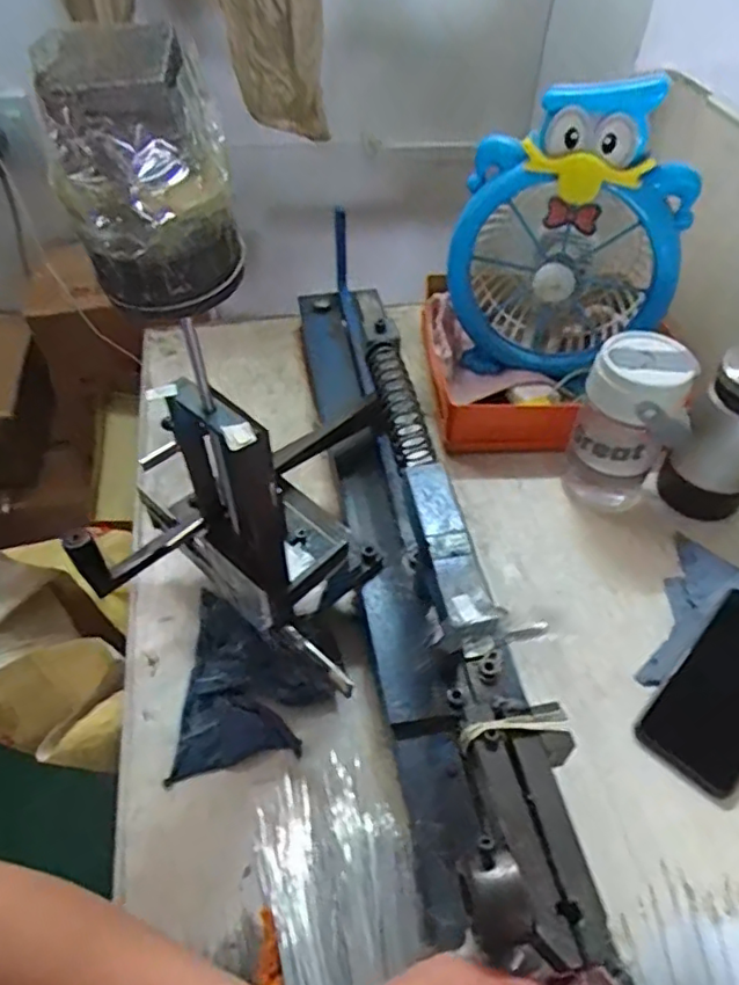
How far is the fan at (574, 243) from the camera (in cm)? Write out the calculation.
Edges: (574, 83), (574, 377)
Real size ≈ 30.6 cm
Size in pixels = 377 − 83 = 294 px
Focal length ≈ 650 px
Distance from the camera = focal length × real size ÷ size in pixels = 650 × 30.6 ÷ 294 = 67.7 cm
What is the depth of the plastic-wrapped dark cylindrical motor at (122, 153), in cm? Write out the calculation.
Edges: (113, 25), (166, 318)
Real size ≈ 11.1 cm
Size in pixels = √((166 − 113)² + (318 − 25)²) = 298 px
Distance from the camera = focal length × real size ÷ size in pixels = 650 × 11.1 ÷ 298 = 24.2 cm
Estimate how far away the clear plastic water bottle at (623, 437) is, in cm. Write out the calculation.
Edges: (658, 333), (592, 507)
Real size ≈ 17.3 cm
Size in pixels = √((658 − 592)² + (507 − 333)²) = 186 px
Distance from the camera = focal length × real size ÷ size in pixels = 650 × 17.3 ÷ 186 = 60.5 cm
